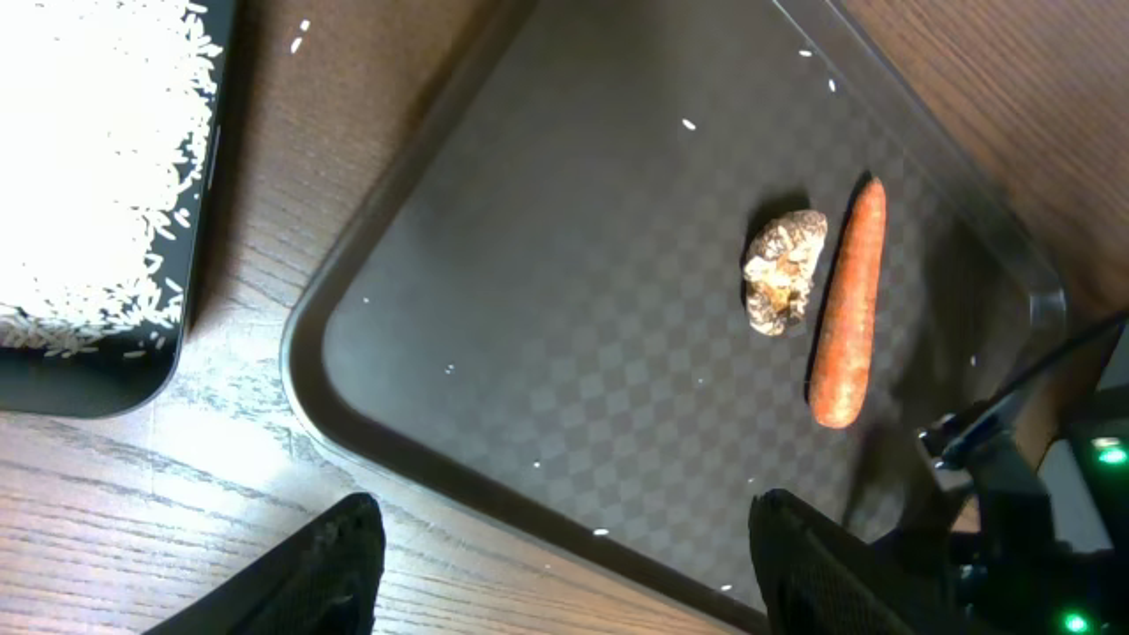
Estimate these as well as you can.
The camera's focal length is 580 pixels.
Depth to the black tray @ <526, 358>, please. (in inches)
Somewhere near 10.8 inches.
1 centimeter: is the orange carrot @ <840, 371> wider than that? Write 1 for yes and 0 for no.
1
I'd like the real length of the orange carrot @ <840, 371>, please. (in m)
Somewhere around 0.142 meters.
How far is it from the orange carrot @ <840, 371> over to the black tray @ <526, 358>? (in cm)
~18.2 centimeters
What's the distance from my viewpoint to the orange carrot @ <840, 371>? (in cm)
32.4 centimeters from the camera.
